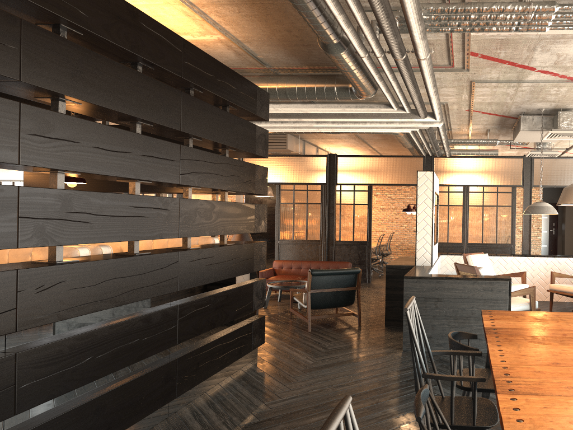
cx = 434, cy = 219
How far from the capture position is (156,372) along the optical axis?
315 cm

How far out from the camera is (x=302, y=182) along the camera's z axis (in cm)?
951

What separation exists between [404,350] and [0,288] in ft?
12.0

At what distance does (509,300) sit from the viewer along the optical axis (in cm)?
507

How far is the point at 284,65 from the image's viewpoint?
504cm

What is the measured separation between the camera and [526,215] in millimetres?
9212

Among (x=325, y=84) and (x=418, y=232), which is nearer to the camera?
(x=325, y=84)

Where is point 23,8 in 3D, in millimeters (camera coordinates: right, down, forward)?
(-2001, -1027, 2266)

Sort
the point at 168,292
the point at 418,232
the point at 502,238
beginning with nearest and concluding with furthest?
the point at 168,292
the point at 418,232
the point at 502,238

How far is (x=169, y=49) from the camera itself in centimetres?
322

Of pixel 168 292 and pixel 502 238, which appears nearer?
pixel 168 292

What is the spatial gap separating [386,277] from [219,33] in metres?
3.52

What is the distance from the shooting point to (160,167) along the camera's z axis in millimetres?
3143

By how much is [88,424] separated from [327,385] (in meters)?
1.79

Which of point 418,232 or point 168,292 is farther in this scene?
point 418,232

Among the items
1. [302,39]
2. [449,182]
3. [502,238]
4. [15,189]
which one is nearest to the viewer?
[15,189]

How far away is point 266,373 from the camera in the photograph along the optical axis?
432 centimetres

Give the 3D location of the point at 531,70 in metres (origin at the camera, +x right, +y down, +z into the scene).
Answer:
(1.06, -1.63, 5.10)

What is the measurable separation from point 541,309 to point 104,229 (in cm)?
632

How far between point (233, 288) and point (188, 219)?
939 mm

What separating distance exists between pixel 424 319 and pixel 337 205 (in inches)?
235

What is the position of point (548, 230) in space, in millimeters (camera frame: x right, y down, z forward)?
(4009, 376, 16371)

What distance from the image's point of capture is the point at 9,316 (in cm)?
211
